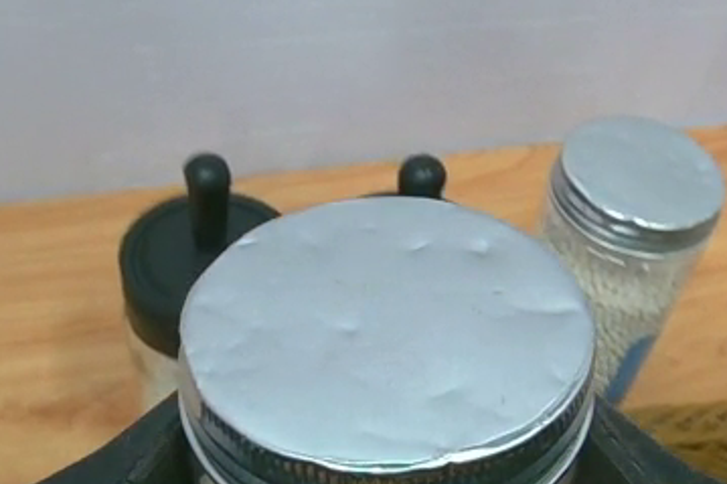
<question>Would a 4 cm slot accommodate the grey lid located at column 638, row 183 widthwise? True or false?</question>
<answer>False</answer>
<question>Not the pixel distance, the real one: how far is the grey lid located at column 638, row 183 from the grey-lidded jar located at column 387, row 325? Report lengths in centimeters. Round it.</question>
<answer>19</answer>
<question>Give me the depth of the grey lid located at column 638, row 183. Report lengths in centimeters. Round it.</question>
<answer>29</answer>
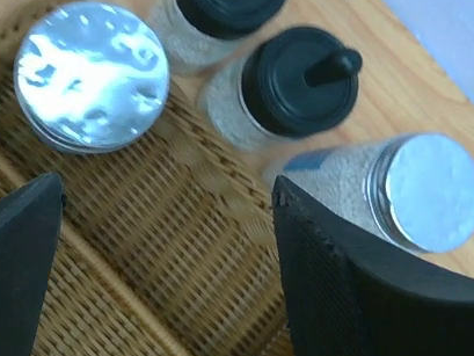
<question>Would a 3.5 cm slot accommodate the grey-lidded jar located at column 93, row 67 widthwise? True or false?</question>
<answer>False</answer>
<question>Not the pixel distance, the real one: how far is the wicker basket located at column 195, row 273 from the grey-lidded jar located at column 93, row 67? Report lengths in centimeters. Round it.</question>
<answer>20</answer>
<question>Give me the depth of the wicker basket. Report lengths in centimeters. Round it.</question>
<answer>34</answer>
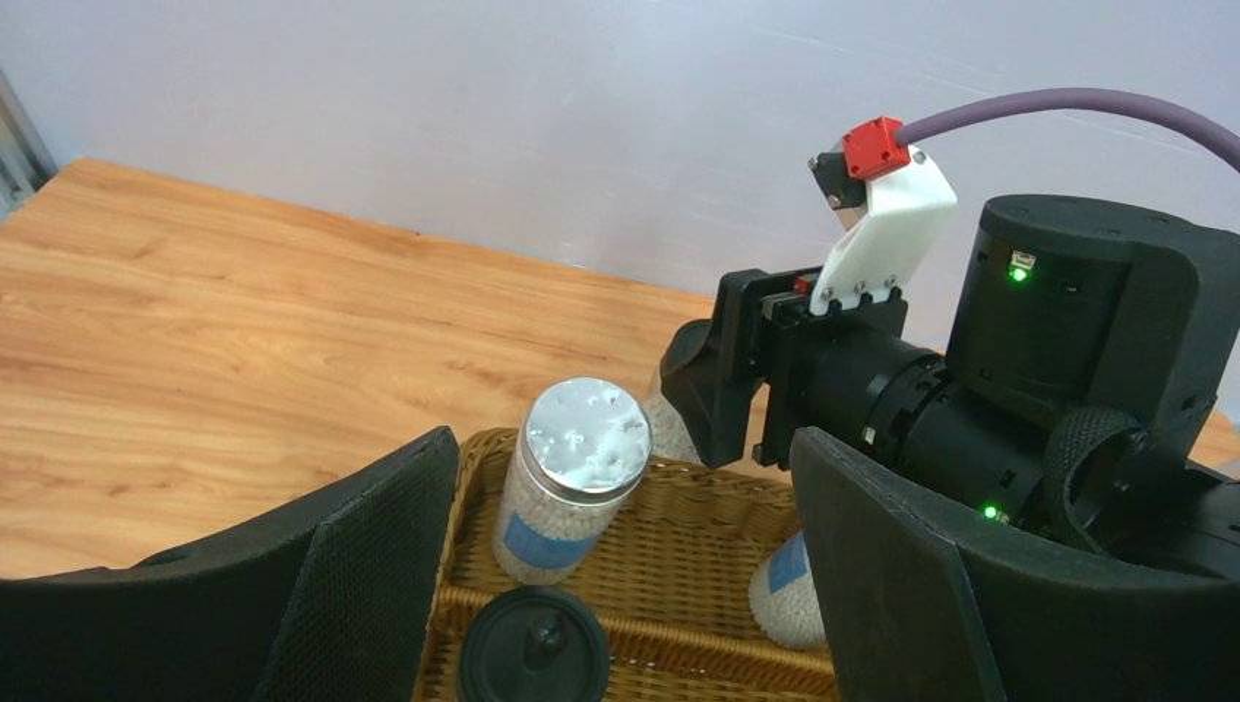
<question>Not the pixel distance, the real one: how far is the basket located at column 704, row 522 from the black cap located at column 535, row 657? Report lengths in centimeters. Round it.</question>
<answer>20</answer>
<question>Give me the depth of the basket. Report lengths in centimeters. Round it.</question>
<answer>42</answer>
